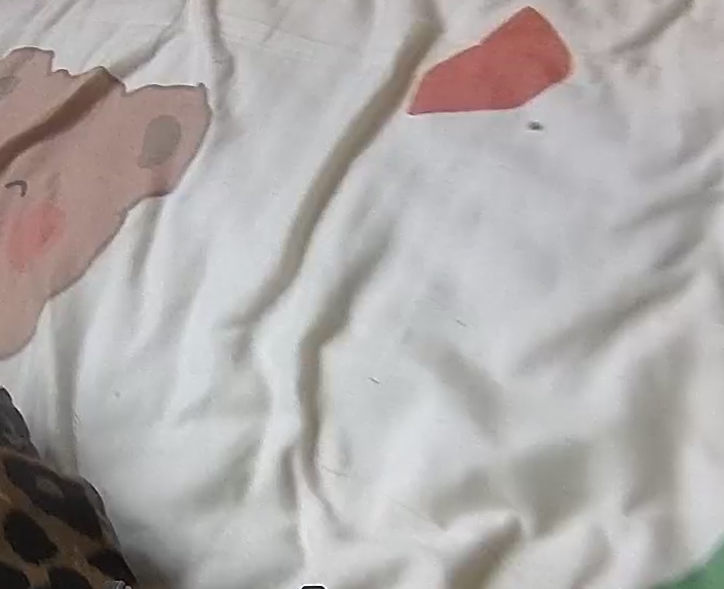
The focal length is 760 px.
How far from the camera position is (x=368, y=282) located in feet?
0.92

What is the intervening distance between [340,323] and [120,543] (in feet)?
0.36

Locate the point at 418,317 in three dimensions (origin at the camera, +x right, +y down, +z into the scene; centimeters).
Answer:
(1.9, 0.7, 26.6)

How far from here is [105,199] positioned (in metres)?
0.34

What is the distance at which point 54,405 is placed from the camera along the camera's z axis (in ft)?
0.94

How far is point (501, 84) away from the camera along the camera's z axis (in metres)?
0.32

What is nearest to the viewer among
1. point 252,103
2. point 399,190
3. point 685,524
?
point 685,524

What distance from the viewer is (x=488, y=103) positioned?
0.31 metres

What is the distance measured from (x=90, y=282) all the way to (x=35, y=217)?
63 mm

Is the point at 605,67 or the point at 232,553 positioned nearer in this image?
the point at 232,553

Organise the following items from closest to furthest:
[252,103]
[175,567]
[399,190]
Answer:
1. [175,567]
2. [399,190]
3. [252,103]

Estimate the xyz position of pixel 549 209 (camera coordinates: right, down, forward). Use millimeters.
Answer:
(69, -32, 277)

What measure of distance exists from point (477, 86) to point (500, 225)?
0.07 metres

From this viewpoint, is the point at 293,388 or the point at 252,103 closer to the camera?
the point at 293,388

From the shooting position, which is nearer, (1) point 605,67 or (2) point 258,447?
(2) point 258,447

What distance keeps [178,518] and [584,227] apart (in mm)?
175

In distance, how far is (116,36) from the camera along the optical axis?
0.41m

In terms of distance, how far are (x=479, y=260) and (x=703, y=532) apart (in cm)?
12.0

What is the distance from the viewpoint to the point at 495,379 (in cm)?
24.6

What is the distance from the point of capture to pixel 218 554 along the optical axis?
0.777ft

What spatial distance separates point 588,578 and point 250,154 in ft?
0.72

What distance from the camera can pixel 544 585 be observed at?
20.6 centimetres

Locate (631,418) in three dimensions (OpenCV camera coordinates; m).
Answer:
(0.084, 0.035, 0.227)
